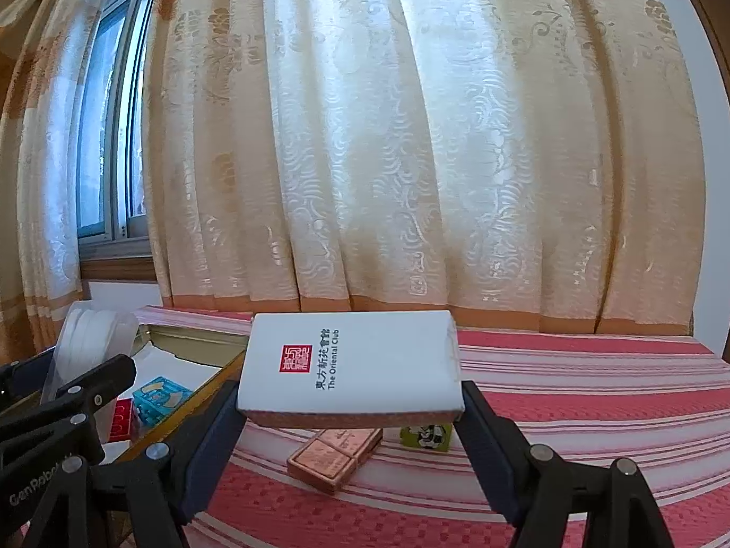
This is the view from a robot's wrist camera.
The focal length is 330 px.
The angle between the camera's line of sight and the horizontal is 12 deg.
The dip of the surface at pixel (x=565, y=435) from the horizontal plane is 0 deg.
